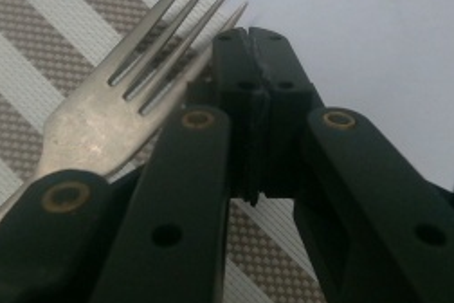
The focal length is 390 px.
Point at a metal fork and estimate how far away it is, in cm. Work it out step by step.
Pixel: (107, 119)
Opposite edges: (57, 108), (118, 166)
Span in pixels = √((118 - 57)² + (166 - 108)²) = 84 px
Physical span ≈ 2.3 cm
Distance = focal length × physical span / span in pixels = 390 × 2.3 / 84 = 10.7 cm
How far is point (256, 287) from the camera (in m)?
0.102
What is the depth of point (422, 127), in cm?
11.4
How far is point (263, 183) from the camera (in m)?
0.087
